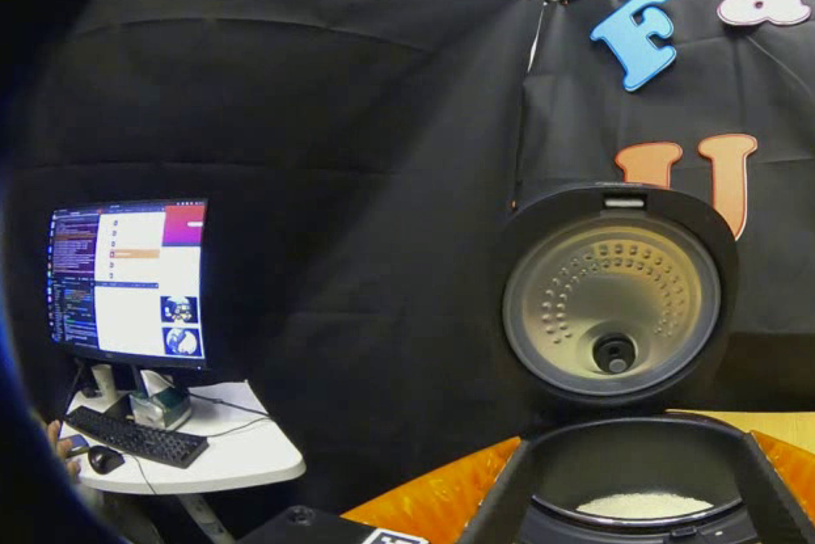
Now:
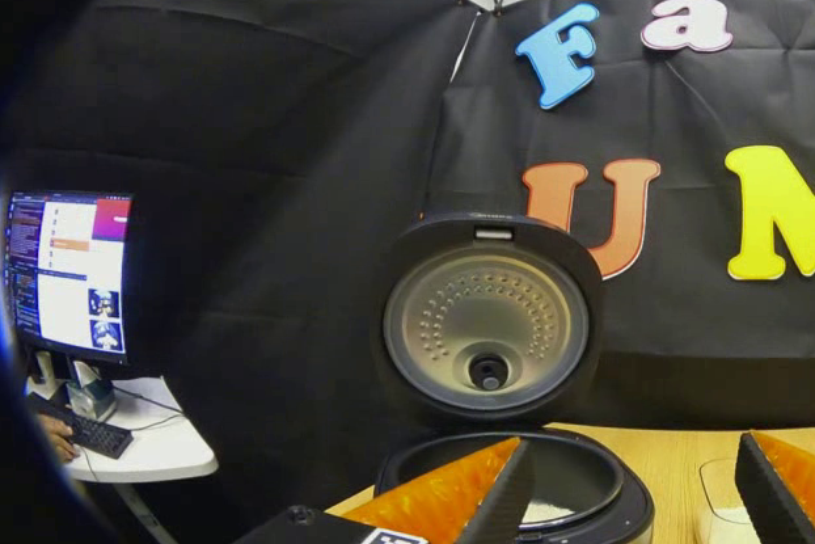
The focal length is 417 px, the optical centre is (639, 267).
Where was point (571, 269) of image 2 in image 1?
[705, 237]
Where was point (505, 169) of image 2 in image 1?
[596, 153]
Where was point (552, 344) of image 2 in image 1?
[681, 320]
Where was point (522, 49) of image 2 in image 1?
[597, 34]
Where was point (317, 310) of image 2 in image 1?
[411, 304]
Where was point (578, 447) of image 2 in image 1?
[713, 431]
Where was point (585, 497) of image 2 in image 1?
[723, 487]
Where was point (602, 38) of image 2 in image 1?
[677, 18]
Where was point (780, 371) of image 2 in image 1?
out of view
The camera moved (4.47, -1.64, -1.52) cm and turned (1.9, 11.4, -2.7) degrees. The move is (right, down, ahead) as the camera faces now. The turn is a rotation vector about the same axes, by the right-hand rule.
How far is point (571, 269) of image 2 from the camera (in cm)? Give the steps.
Same point in image 1: (705, 237)
Lens distortion: small
With the camera's turn undone = (705, 237) rotated by (-1.9, -11.4, 2.7) degrees = (622, 252)
Shift in x = 622 - 571 = 51 px
Pixels from centre = 622 - 639 = -17 px
Depth = (focal length * move right - pixels from centre * move ahead) / shift = (417 * 4.47 - (-17) * (-1.52)) / 51 = (1863.99 - 25.84) / 51 = 1838.15 / 51 = 36.0 cm
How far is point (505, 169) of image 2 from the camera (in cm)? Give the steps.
Same point in image 1: (596, 153)
Lens distortion: too large to triangulate
Depth by eye: about 88.9 cm
